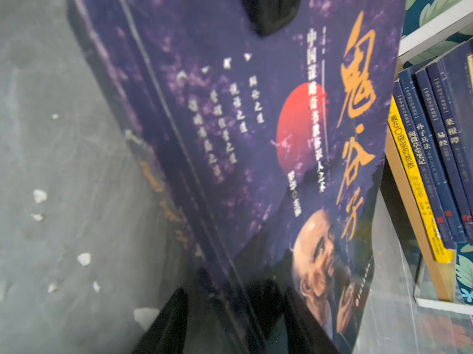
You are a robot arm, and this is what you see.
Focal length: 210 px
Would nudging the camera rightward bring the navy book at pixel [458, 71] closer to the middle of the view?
yes
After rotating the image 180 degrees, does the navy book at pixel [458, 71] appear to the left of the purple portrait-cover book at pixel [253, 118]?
yes
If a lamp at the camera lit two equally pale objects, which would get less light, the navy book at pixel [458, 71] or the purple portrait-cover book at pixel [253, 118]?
the navy book
